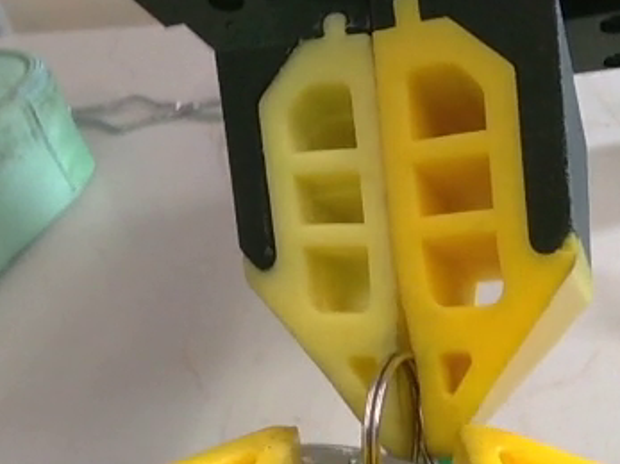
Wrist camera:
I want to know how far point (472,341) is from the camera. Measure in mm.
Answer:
97mm
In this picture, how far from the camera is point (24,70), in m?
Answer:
0.466m
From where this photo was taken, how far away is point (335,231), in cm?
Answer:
10.4cm
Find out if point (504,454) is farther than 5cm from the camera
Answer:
yes
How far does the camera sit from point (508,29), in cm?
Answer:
9.1cm
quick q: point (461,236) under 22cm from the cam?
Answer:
yes
